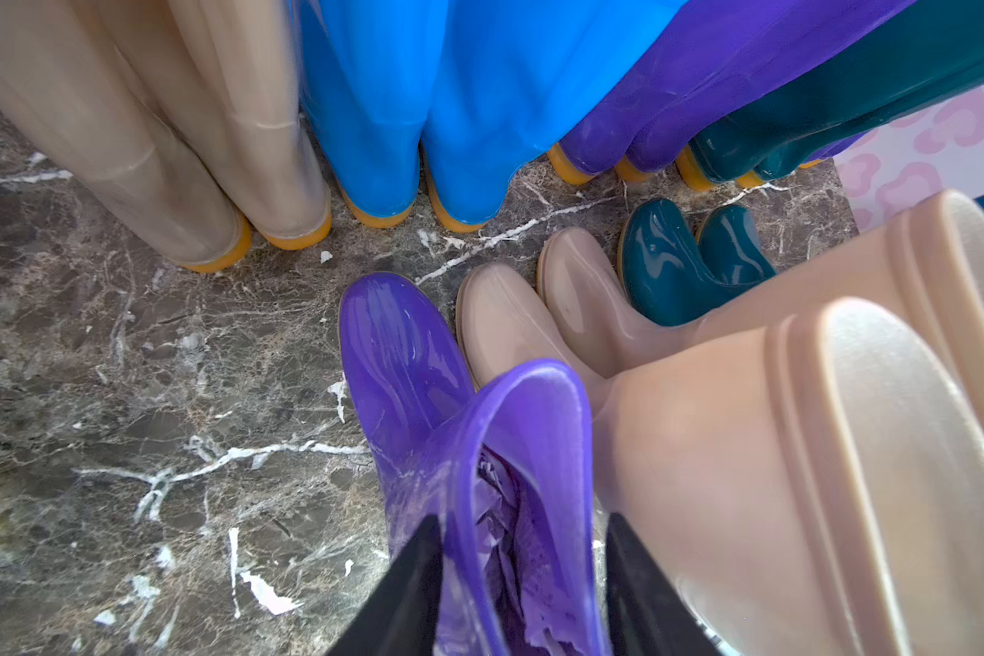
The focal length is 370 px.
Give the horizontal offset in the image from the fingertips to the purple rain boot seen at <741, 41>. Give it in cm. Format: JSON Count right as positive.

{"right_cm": 13.3}

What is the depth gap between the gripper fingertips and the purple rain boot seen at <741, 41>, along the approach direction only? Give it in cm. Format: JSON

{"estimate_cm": 21.0}

